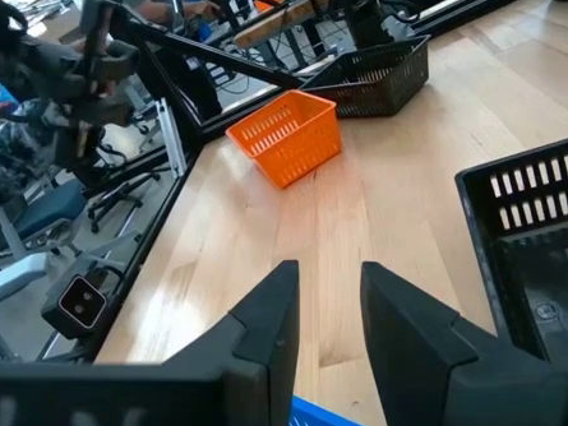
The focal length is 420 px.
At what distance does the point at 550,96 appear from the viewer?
37.1cm

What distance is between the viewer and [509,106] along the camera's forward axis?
389mm

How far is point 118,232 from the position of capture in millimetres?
3265

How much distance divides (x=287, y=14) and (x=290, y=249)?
205.3cm

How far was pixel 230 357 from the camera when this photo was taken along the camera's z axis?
0.196 ft

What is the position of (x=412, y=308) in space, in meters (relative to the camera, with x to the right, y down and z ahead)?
(0.024, 0.018, 0.076)

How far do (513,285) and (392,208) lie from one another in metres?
0.128

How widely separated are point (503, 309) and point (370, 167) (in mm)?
262

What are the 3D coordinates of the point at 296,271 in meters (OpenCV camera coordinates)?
(0.003, 0.014, 0.098)

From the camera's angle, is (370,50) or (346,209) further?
(370,50)

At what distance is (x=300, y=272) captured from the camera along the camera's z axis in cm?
34.1

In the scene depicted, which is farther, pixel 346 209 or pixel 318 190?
pixel 318 190

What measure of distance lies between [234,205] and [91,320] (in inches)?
7.91

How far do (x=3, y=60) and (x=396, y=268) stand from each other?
38.3 centimetres

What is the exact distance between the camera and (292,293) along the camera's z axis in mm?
85

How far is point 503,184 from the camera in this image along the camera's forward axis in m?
0.254

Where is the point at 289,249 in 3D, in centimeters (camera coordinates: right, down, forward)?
(0.5, 3.3, 37.5)

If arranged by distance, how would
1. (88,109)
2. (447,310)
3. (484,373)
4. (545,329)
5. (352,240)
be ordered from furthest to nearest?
(88,109)
(352,240)
(545,329)
(447,310)
(484,373)

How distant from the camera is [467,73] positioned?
491 millimetres

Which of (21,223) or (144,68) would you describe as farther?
(21,223)

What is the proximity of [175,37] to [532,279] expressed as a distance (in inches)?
27.08

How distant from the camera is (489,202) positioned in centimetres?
26.0

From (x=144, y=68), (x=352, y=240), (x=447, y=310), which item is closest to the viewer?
(x=447, y=310)
